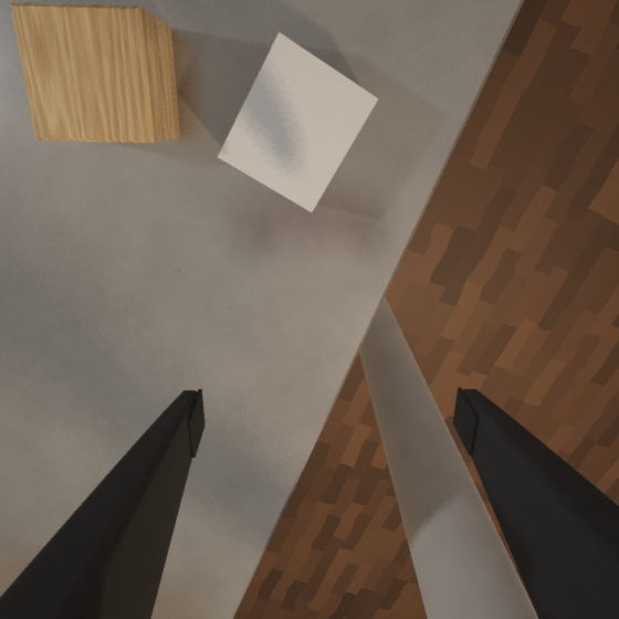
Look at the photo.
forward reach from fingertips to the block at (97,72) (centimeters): 5.3
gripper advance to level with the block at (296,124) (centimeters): 7.2
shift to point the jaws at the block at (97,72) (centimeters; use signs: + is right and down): (-8.0, -10.3)
